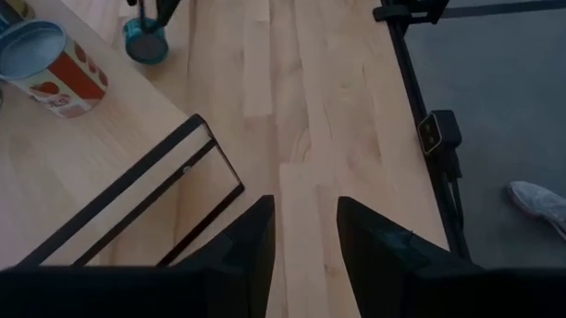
what depth is the point at <303, 287> at
I need it in millimetres. Number only.
=> 339
what depth is the point at <468, 23> at
I need it in millimetres. Number only.
=> 1612
what depth is the point at <39, 304> at
I need it in millimetres. Number only.
=> 34
what depth is the point at <229, 110> at
I need it in millimetres. Number only.
=> 442
what depth is the point at <443, 129> at
I need it in millimetres. Number only.
=> 352
